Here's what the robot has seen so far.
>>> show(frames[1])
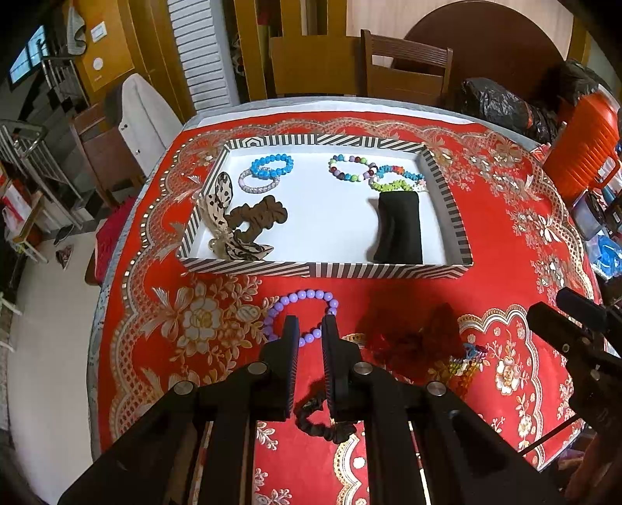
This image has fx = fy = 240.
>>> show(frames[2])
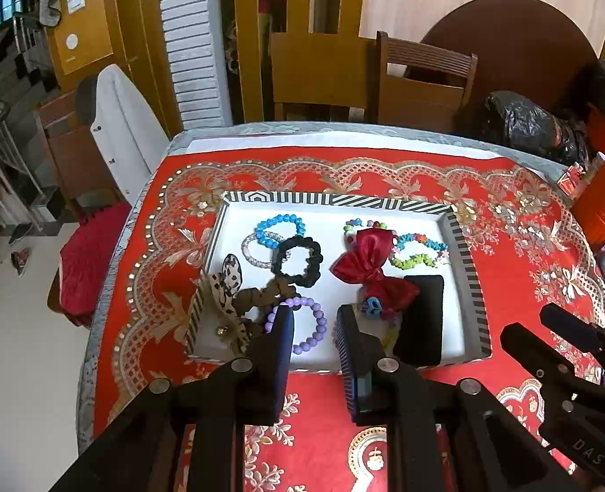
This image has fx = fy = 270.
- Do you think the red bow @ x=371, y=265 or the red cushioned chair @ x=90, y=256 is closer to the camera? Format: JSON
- {"result": "red bow"}
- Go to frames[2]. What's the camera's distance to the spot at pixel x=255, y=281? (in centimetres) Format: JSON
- {"result_cm": 32.5}
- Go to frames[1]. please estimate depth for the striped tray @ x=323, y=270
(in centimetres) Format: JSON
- {"result_cm": 23.9}
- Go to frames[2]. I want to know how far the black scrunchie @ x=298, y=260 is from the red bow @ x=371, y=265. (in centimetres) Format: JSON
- {"result_cm": 9.0}
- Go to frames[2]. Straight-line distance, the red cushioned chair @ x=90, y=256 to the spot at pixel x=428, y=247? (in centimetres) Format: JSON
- {"result_cm": 98.7}
